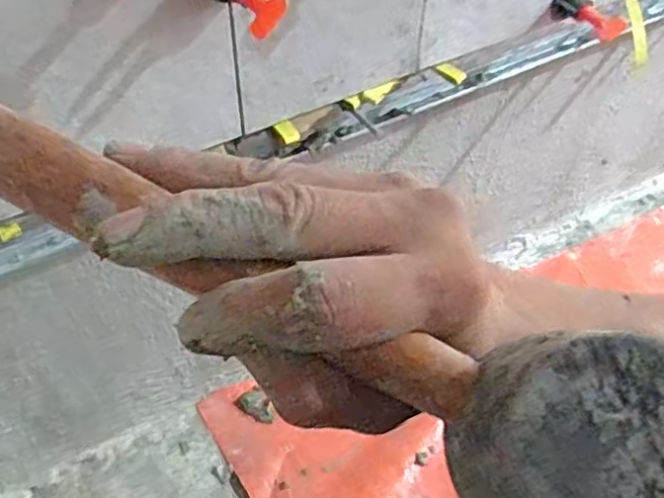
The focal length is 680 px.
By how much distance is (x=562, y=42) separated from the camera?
2.142 ft

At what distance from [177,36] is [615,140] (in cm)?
63.5

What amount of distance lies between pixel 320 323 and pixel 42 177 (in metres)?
0.10

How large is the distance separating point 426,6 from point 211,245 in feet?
1.23

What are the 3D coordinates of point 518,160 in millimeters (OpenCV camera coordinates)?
(204, -95, 752)

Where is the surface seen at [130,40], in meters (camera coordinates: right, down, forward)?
(-0.113, -0.117, 0.389)

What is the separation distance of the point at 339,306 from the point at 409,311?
0.072 feet

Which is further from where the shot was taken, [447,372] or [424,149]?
[424,149]

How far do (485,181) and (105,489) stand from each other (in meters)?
0.52

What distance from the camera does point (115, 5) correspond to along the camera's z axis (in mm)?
372

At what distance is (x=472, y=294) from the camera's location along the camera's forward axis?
0.19 metres

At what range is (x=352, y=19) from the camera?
0.47m

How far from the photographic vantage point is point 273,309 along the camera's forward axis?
0.568 feet

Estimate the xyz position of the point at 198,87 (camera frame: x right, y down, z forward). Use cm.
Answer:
(-8.5, -10.2, 43.7)

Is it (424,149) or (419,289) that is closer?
(419,289)

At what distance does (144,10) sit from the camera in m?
0.38

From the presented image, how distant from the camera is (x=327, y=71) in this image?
0.49 meters

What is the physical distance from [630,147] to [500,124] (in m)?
0.30

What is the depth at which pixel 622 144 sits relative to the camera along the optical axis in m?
0.88

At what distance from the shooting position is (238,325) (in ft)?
0.58
